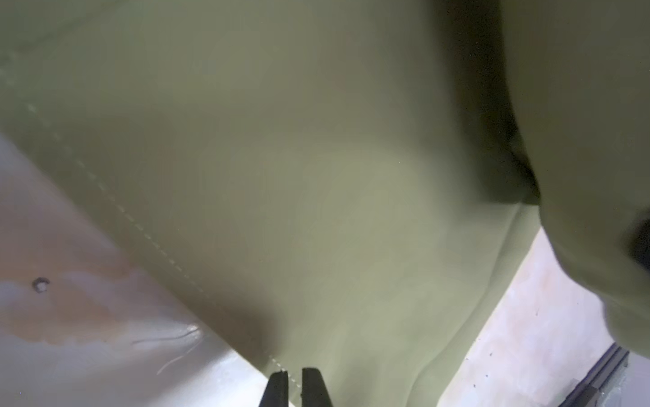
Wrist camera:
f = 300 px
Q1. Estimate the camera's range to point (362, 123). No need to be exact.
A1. approximately 10 cm

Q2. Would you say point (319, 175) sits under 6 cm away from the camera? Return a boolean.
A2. false

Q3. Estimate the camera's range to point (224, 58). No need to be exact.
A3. approximately 7 cm

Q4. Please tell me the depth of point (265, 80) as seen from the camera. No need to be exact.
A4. approximately 8 cm

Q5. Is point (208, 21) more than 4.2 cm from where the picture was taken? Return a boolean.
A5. true

